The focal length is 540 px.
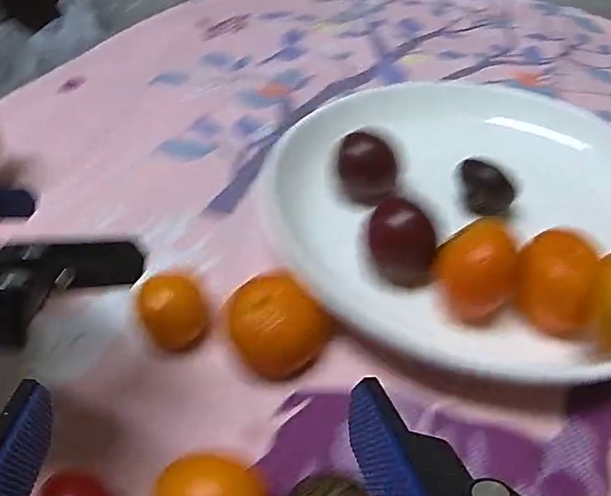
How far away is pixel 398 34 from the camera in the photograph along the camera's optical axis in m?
0.53

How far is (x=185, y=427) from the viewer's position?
209mm

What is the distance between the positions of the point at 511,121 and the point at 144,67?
14.28 inches

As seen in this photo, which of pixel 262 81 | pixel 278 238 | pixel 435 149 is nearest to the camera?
pixel 278 238

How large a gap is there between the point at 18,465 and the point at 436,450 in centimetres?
8.0

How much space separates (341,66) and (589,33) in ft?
1.04

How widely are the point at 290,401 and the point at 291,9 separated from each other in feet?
1.74

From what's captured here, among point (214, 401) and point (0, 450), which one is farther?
point (214, 401)

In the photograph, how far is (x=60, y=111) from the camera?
0.45 meters

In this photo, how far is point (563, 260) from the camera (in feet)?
0.70

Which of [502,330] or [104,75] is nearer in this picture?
[502,330]

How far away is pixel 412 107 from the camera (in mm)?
364

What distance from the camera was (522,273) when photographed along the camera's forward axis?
0.726 ft

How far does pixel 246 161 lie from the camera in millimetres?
360

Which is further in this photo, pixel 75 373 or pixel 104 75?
pixel 104 75

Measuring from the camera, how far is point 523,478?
178mm

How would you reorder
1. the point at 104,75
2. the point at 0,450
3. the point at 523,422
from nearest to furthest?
1. the point at 0,450
2. the point at 523,422
3. the point at 104,75

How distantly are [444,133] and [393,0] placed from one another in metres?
0.35

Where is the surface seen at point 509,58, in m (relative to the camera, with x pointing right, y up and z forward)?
(0.203, 0.179, 0.470)

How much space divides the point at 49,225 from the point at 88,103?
18.9 cm

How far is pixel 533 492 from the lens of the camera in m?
0.17

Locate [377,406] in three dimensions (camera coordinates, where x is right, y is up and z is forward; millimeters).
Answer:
(16, -33, 108)

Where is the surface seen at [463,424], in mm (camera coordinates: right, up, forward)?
(64, -68, 198)
